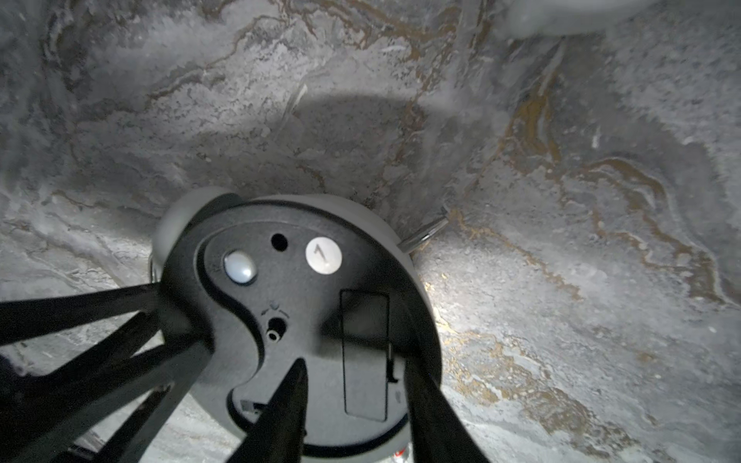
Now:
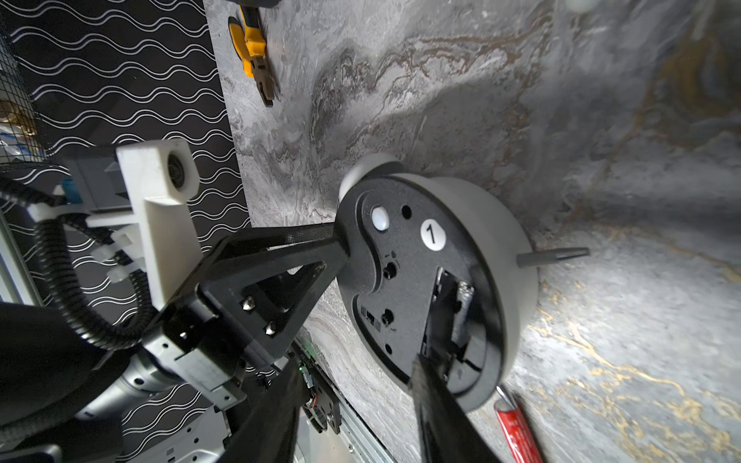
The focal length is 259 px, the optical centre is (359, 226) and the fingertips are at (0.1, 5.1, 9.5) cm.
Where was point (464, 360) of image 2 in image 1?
[396, 379]
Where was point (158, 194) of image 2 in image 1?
out of view
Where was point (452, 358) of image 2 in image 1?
[387, 382]
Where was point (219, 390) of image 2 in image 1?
out of view
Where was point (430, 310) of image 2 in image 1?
[343, 346]
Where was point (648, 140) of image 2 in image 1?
[504, 163]
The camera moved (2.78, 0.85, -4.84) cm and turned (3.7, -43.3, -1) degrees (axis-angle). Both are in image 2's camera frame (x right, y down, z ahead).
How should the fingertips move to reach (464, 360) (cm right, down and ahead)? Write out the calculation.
Same point in image 1: (396, 379)
Lens distortion: small
With the camera's turn undone = (396, 379) rotated by (-3.7, 43.3, 1) degrees = (691, 509)
Disparity in x = 691 - 464 = 227 px
Pixels from centre = 691 - 359 = 332 px
Depth = (focal length × move right - pixels from centre × move ahead) / disparity = (259 × 2.78 - 332 × (-4.84)) / 227 = (720.02 - (-1606.88)) / 227 = 2326.9 / 227 = 10.3 cm
Right of the camera ≈ 4.2 cm
Down from the camera ≈ 5.0 cm
Offset = (right, down, depth) - fingertips = (4.2, 5.0, 10.3) - (0.1, 5.1, 9.5) = (4.1, -0.1, 0.8) cm
Would the fingertips close on that exact spot? maybe
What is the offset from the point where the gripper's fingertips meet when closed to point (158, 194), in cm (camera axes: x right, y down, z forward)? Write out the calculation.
Same point in image 1: out of view, so can't triangulate
Depth ≈ 13.7 cm
Right of the camera = (x - centre x) × depth / focal length = (158 - 359) × 13.7 / 259 = -10.6 cm
Down from the camera = (y - centre y) × depth / focal length = (194 - 226) × 13.7 / 259 = -1.7 cm
Offset = (right, down, depth) - fingertips = (-10.6, -1.7, 13.7) - (0.1, 5.1, 9.5) = (-10.7, -6.8, 4.2) cm
Would the fingertips close on that exact spot? no
